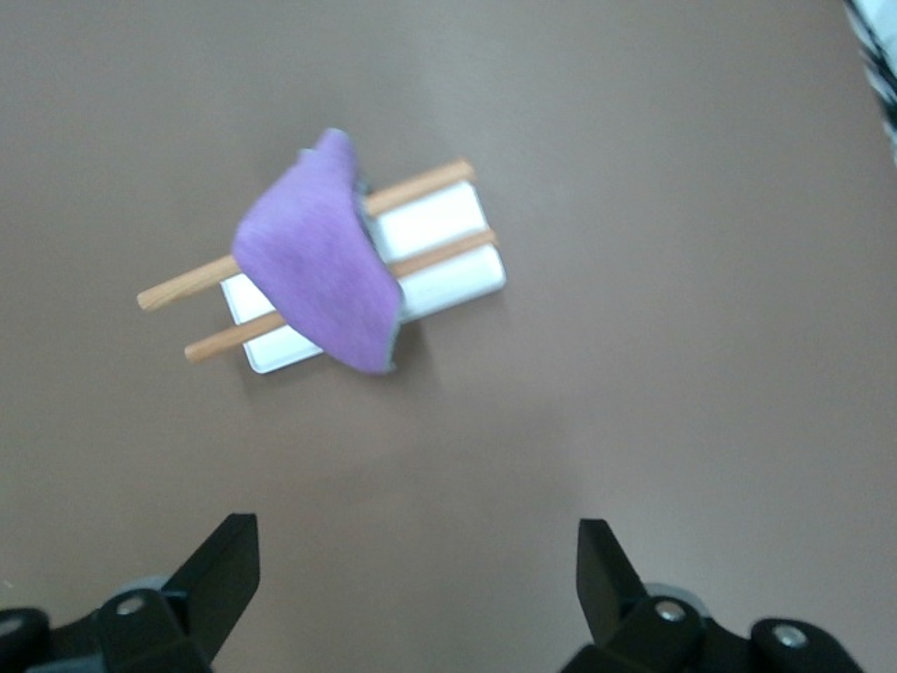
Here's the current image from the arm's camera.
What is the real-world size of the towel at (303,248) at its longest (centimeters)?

~14.0 centimeters

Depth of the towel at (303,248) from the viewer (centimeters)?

~34.5 centimeters

